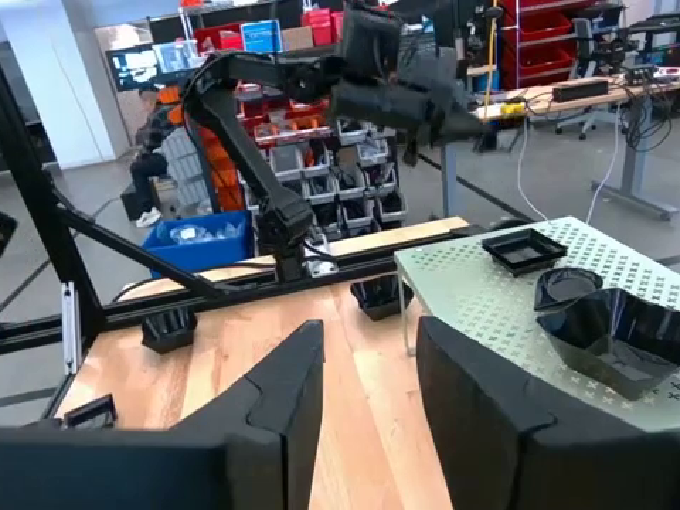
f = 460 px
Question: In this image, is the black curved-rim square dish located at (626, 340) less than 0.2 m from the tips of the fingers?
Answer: no

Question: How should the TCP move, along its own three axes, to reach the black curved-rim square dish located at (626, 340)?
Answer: 0.225 m to the right, then 0.128 m down, then 0.211 m forward

